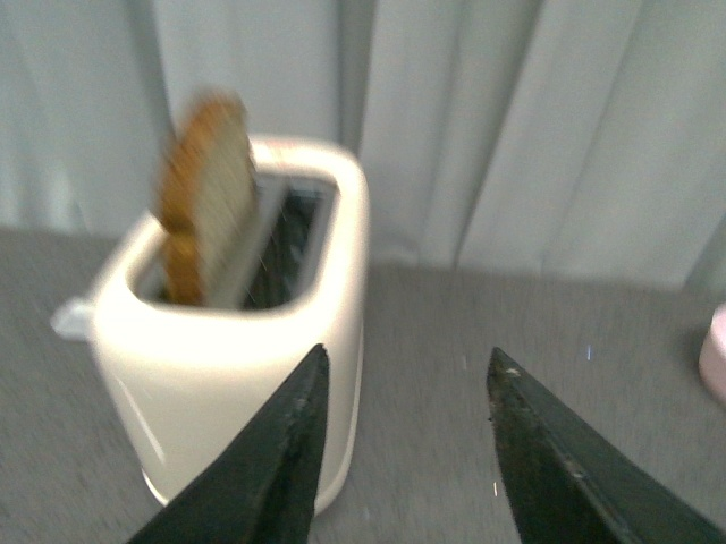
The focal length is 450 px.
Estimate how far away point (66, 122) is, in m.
0.46
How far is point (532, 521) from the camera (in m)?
0.08
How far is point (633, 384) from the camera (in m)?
0.41
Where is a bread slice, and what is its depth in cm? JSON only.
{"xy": [208, 198], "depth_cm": 21.2}
